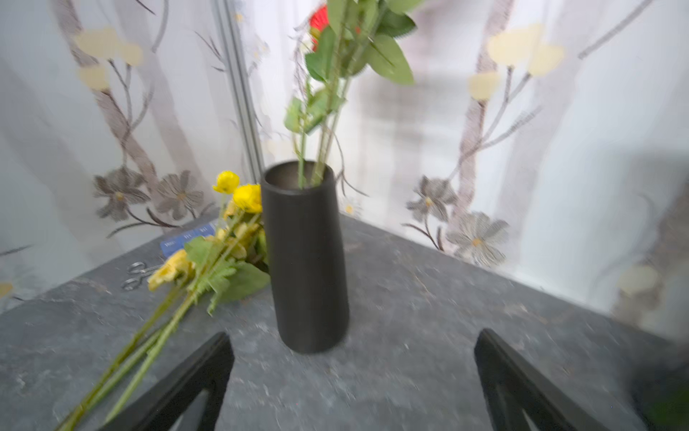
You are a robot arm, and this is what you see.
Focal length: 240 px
Q: Left/right offset of the black vase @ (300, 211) with respect to the end effector?
[A] 4.4cm left
[B] 4.4cm right
A: [A] 4.4cm left
Q: Left/right offset of the yellow carnation @ (247, 195) with respect to the end effector?
[A] 17.9cm left
[B] 17.9cm right
A: [A] 17.9cm left
Q: Left/right offset of the big green leaf @ (386, 59) with respect to the end effector?
[A] 3.3cm left
[B] 3.3cm right
A: [B] 3.3cm right
Q: In the direction the gripper is pointing, how far off is the black vase?
[A] 80.7cm
[B] 23.3cm
[C] 12.5cm
[D] 43.3cm
A: [C] 12.5cm
Q: Tell me whether the jaws would still fall short of the yellow carnation @ (247, 195) once pushed 16cm along their axis.
[A] No
[B] Yes
A: [B] Yes
